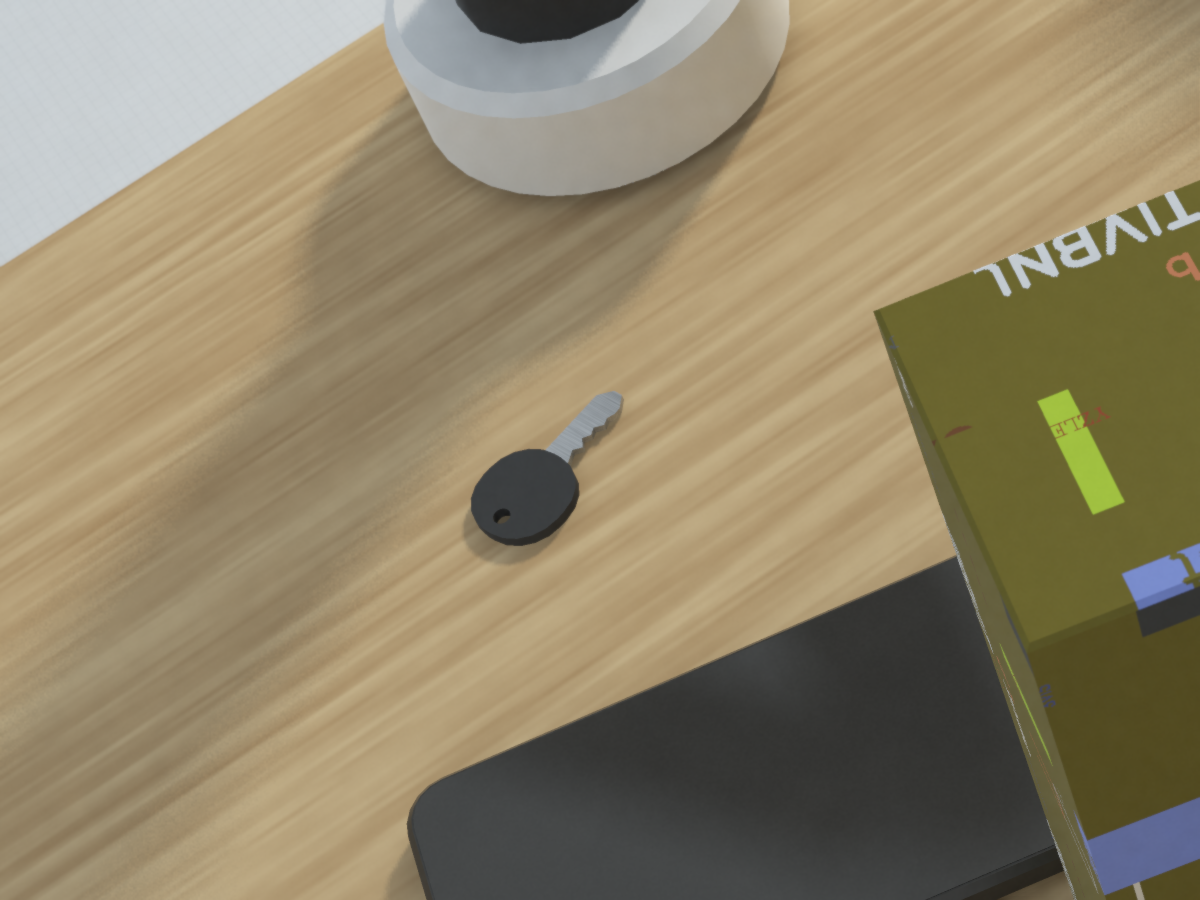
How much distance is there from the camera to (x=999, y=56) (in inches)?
24.99

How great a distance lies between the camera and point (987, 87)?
0.630 metres

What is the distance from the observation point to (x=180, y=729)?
1.926ft

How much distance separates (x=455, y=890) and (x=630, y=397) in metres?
0.127

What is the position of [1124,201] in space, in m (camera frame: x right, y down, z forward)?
(0.115, -0.054, 0.598)

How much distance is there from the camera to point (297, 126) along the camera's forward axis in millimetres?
692

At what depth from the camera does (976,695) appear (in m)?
0.524

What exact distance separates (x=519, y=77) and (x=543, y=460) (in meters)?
0.092

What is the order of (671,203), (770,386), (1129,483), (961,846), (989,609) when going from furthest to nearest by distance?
1. (671,203)
2. (770,386)
3. (961,846)
4. (989,609)
5. (1129,483)

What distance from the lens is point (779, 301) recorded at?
610 mm

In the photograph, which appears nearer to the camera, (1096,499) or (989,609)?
(1096,499)

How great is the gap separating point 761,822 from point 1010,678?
5.13 inches

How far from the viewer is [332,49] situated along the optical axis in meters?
2.057

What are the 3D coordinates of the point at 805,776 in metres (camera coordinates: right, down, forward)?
(0.039, 0.063, 0.524)

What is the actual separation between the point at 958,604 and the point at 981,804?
4.5 cm

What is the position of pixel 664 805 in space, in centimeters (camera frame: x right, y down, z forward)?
(1.3, 6.9, 53.0)

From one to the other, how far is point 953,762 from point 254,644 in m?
0.163

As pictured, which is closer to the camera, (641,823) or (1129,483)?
(1129,483)

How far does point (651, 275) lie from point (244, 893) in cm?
17.0

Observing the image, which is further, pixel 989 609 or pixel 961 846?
pixel 961 846

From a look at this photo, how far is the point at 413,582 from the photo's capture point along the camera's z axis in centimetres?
59.2

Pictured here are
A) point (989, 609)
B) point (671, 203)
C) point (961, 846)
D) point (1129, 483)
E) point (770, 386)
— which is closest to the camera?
point (1129, 483)

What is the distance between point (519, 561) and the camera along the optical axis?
58.7 cm
